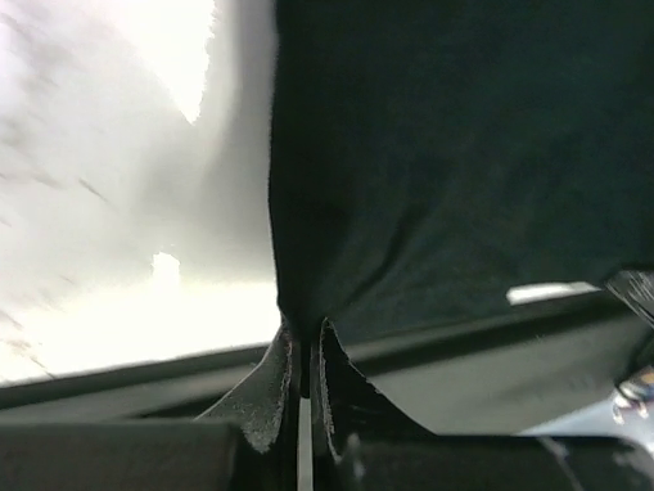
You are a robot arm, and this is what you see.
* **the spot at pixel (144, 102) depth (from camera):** 0.115 metres.
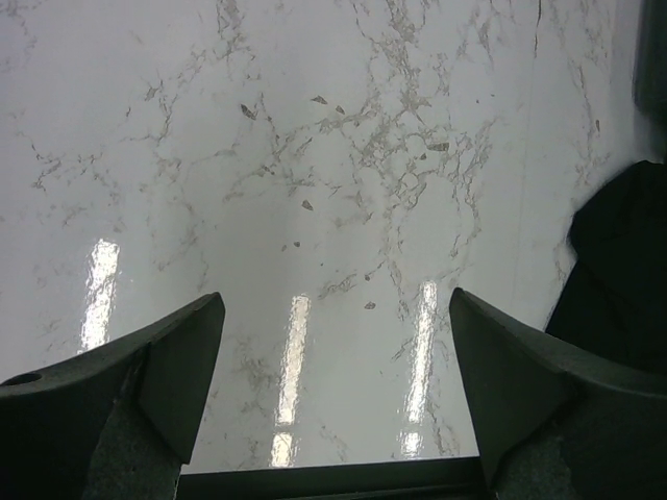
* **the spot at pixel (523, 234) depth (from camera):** 0.436 metres.
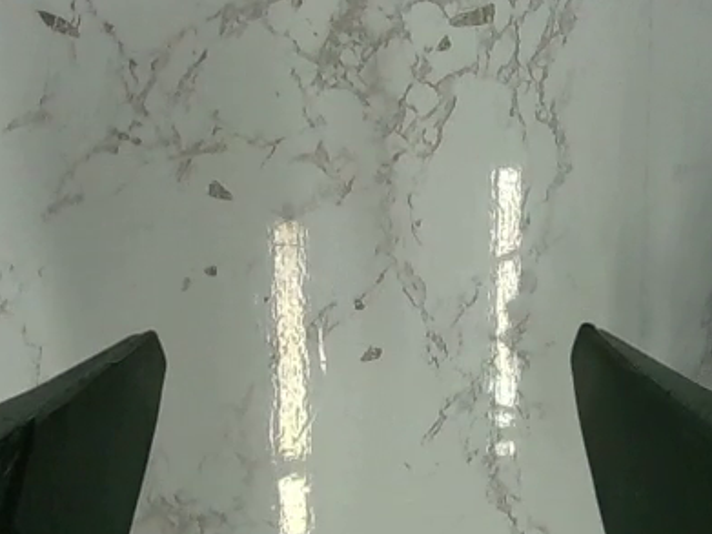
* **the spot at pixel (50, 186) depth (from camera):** 0.276 metres.
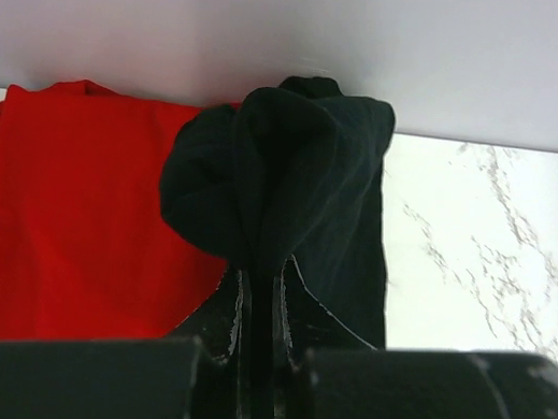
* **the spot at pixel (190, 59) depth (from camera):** 0.301 metres.
